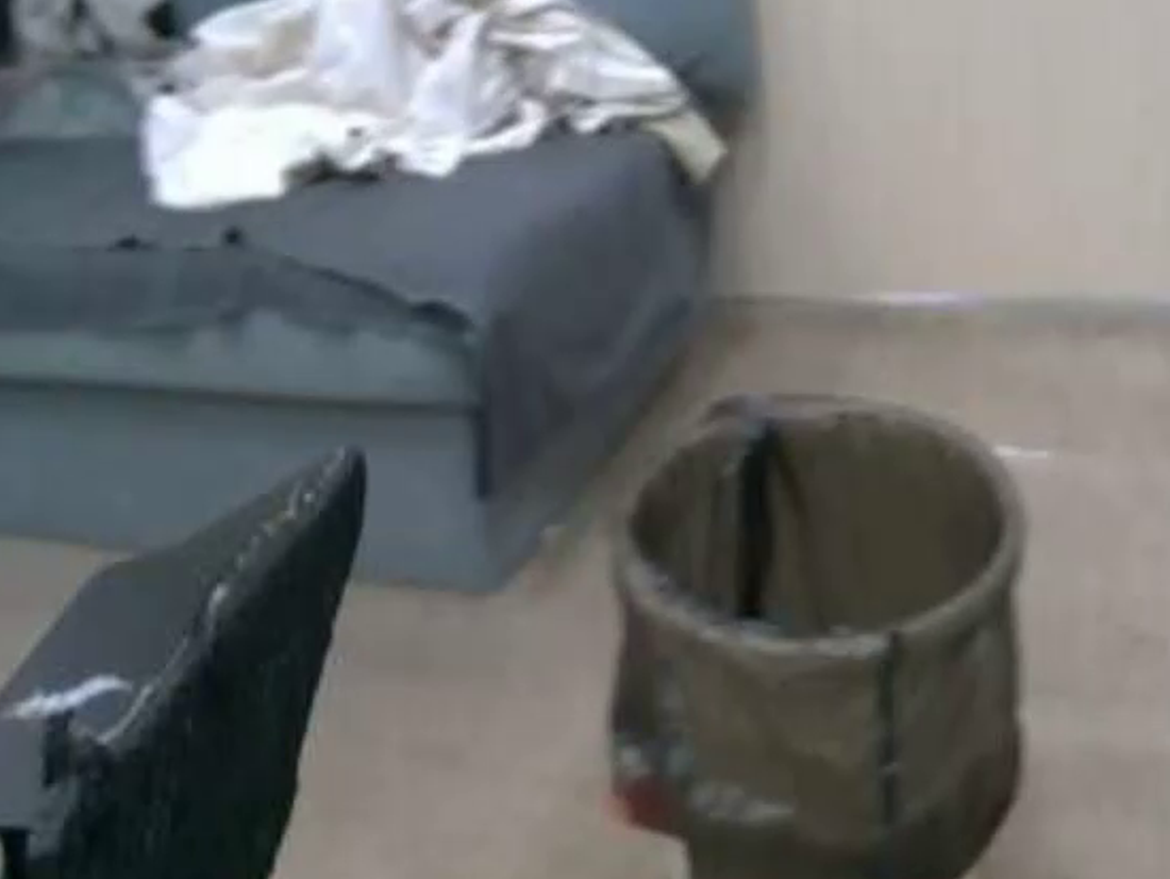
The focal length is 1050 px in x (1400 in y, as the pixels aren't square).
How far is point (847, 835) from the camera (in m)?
0.560
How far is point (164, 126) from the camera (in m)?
1.333
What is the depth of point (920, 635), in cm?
52.6
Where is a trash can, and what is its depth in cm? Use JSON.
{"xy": [822, 548], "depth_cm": 75.0}
